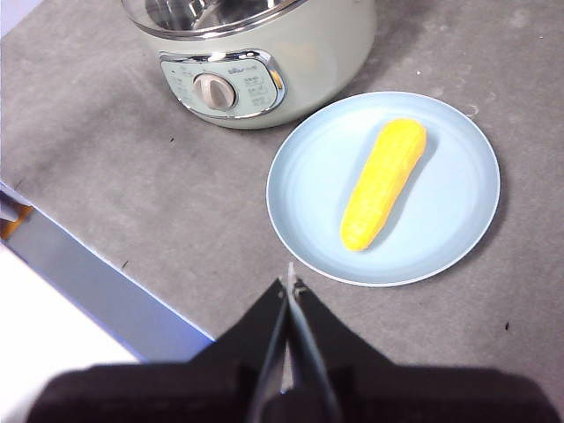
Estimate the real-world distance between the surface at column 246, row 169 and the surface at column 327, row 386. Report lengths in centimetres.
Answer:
Approximately 36 centimetres.
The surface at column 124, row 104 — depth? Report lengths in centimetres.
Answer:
It's roughly 52 centimetres from the lens.
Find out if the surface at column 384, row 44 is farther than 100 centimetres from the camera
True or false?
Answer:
False
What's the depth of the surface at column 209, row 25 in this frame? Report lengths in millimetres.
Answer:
467 millimetres, roughly.
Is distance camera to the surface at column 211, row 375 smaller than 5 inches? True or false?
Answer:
True
